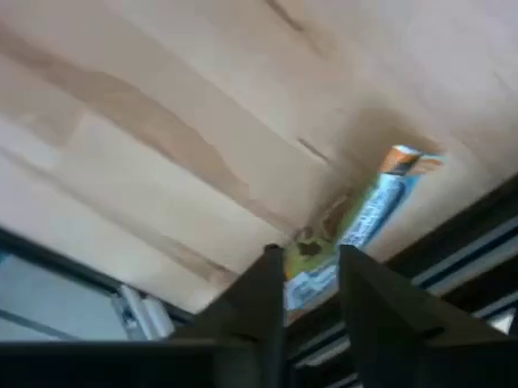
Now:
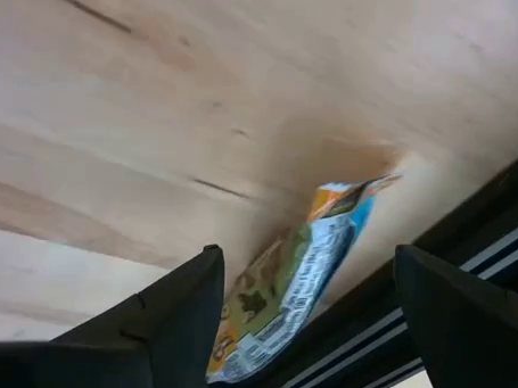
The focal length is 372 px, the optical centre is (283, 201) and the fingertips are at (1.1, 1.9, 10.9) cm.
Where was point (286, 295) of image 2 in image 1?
[345, 234]
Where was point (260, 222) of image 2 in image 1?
[330, 182]
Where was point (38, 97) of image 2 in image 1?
[227, 59]
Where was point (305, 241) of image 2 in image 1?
[373, 186]
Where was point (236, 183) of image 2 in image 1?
[324, 147]
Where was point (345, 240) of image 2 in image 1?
[396, 199]
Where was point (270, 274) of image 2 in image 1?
[334, 219]
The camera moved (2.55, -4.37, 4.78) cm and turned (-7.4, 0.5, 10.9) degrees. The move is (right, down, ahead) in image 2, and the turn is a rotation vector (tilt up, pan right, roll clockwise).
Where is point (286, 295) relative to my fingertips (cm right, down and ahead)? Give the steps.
Same point in image 1: (345, 234)
Lens distortion: small
With the camera's turn undone = (345, 234) rotated by (7.4, -0.5, -10.9) degrees = (342, 174)
Parallax in y = 174 - 295 = -121 px
Pixels from centre = 174 - 201 = -27 px
Depth = (focal length * move down - pixels from centre * move ahead) / parallax = (372 * (-4.37) - (-27) * 4.78) / (-121) = (-1625.64 - (-129.06)) / (-121) = -1496.58 / (-121) = 12.4 cm
Right of the camera = (x - centre x) * depth / focal length = (286 - 283) * 12.4 / 372 = 0.1 cm
Down from the camera = (y - centre y) * depth / focal length = (295 - 201) * 12.4 / 372 = 3.1 cm
Offset = (right, down, depth) - fingertips = (0.1, 3.1, 12.4) - (1.1, 1.9, 10.9) = (-1.0, 1.2, 1.5) cm
Is that point where the fingertips would close? maybe
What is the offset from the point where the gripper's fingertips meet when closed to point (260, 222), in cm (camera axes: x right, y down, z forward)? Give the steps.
Same point in image 1: (330, 182)
Lens distortion: small
With the camera's turn undone = (330, 182) rotated by (7.4, -0.5, -10.9) degrees = (318, 125)
Parallax in y = 125 - 222 = -97 px
Pixels from centre = 125 - 201 = -76 px
Depth = (focal length * move down - pixels from centre * move ahead) / parallax = (372 * (-4.37) - (-76) * 4.78) / (-97) = (-1625.64 - (-363.28)) / (-97) = -1262.36 / (-97) = 13.0 cm
Right of the camera = (x - centre x) * depth / focal length = (260 - 283) * 13.0 / 372 = -0.8 cm
Down from the camera = (y - centre y) * depth / focal length = (222 - 201) * 13.0 / 372 = 0.7 cm
Offset = (right, down, depth) - fingertips = (-0.8, 0.7, 13.0) - (1.1, 1.9, 10.9) = (-1.9, -1.2, 2.1) cm
Is that point where the fingertips would close? no
